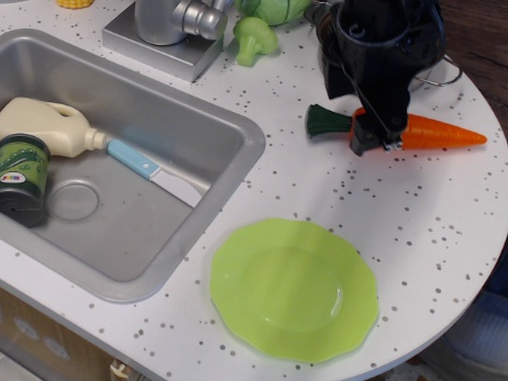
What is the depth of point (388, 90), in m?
0.40
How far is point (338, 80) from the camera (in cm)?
47.3
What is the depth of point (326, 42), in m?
0.45
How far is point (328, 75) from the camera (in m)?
0.47
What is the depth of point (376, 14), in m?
0.36
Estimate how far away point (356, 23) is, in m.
0.38
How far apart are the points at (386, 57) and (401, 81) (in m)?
0.03
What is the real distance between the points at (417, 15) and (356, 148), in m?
0.12
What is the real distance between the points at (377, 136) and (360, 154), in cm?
3.0
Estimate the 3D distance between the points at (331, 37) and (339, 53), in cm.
1.2
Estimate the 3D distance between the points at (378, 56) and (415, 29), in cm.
2.6
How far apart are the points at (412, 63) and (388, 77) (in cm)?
1.6
